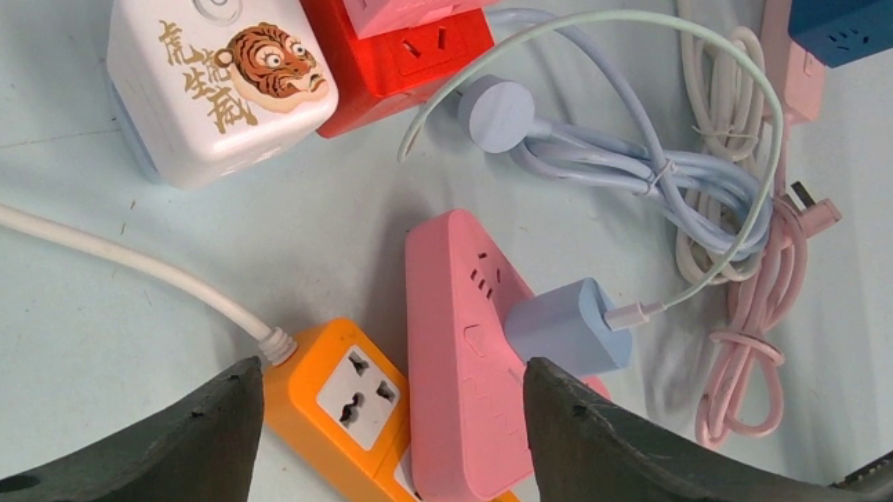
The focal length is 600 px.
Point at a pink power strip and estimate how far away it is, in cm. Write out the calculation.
Pixel: (465, 284)
Endpoints: (408, 359), (517, 356)
Span in pixels = sqrt((517 - 408)^2 + (359 - 356)^2) = 109 px
True span ≈ 5.2 cm
Distance = focal length * true span / span in pixels = 600 * 5.2 / 109 = 28.6 cm
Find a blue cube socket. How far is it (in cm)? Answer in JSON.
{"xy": [864, 8], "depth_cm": 37.6}
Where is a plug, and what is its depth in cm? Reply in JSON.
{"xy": [336, 388], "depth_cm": 24.9}
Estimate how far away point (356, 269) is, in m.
0.295
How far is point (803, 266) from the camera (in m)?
0.389
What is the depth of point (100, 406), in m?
0.242
